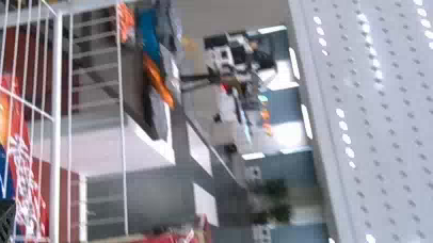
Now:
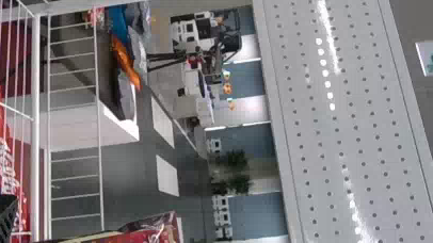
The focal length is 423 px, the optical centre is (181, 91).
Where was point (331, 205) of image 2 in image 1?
[387, 206]
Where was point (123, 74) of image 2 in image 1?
[154, 91]
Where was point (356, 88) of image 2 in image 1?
[409, 72]
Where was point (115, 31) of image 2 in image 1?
[146, 48]
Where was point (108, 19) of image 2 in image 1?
[139, 38]
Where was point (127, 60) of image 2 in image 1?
[159, 77]
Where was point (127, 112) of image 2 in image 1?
[160, 131]
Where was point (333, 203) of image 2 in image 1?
[390, 204]
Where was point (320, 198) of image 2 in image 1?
[374, 199]
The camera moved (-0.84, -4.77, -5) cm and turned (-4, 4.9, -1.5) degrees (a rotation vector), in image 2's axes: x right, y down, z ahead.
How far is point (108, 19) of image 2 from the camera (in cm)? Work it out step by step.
In image 1: (139, 38)
Lens distortion: small
With the camera's turn undone = (139, 38) rotated by (4, -4.9, 1.5) degrees = (103, 5)
Shift in y = 5 - 19 = -14 px
Pixels from centre = 5 - 91 = -86 px
Depth = (focal length * move down - pixels from centre * move ahead) / shift = (423 * (-4.77) - (-86) * (-5)) / (-14) = (-2017.71 - 430) / (-14) = -2447.71 / (-14) = 174.8 cm
